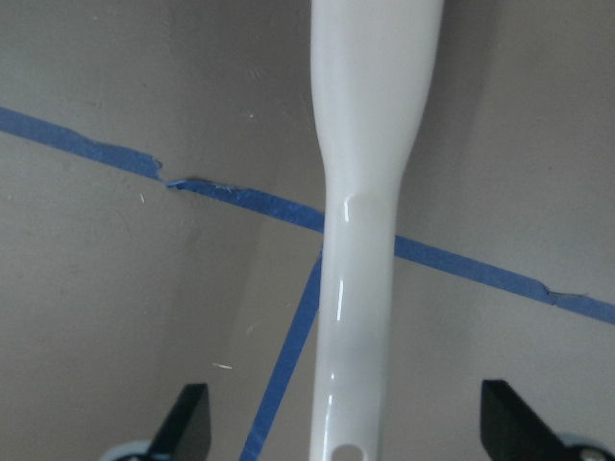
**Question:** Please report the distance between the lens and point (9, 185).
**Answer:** 19.5 cm

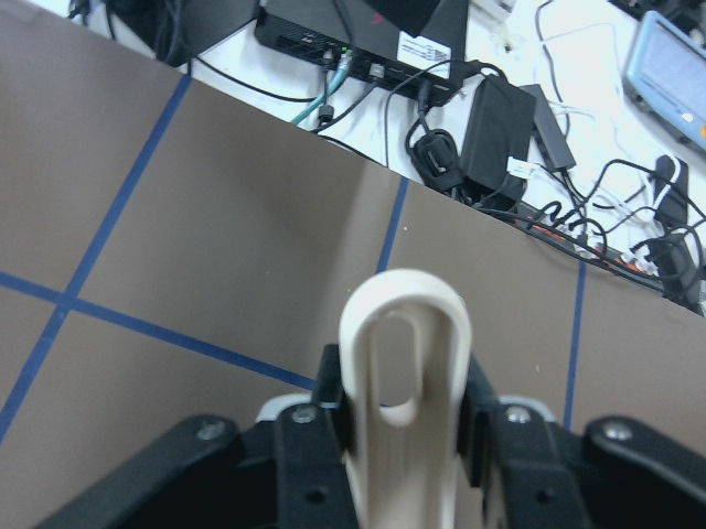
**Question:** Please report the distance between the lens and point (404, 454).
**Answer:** 15.5 cm

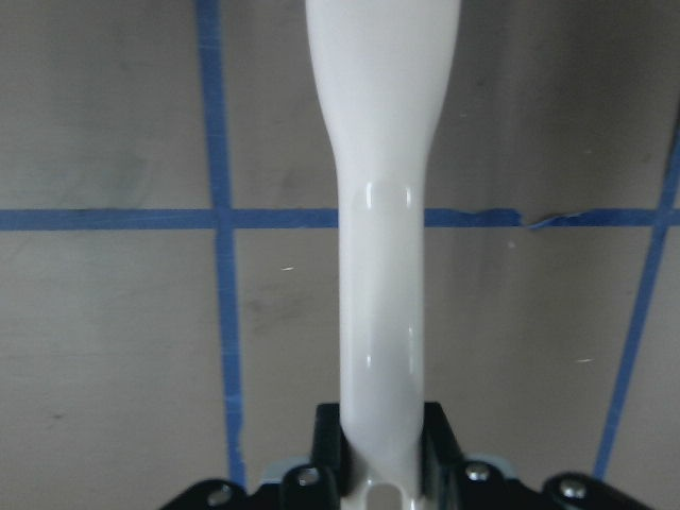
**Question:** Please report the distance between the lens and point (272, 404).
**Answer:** 28.0 cm

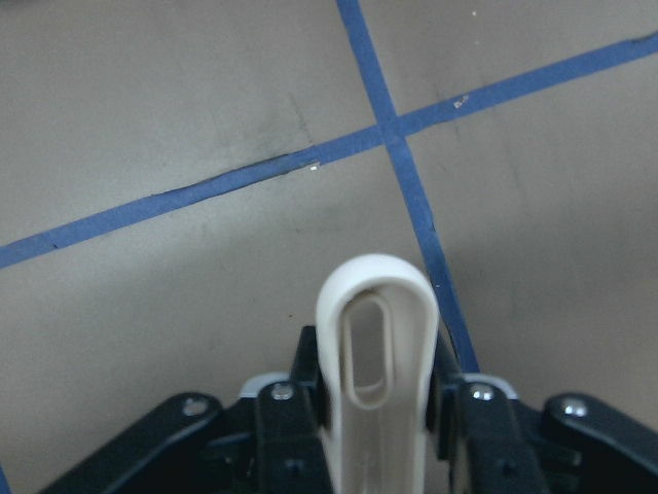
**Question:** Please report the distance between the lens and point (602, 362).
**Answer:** 22.5 cm

